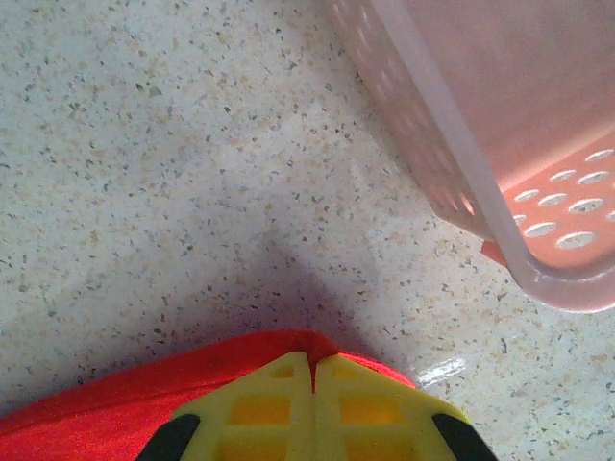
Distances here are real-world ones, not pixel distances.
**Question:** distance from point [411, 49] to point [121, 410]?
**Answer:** 17.8 cm.

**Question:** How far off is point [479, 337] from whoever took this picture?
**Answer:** 17.3 cm.

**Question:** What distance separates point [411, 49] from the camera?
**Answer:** 8.6 cm.

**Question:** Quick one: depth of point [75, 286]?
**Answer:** 17.3 cm.

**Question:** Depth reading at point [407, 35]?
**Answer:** 8.6 cm.

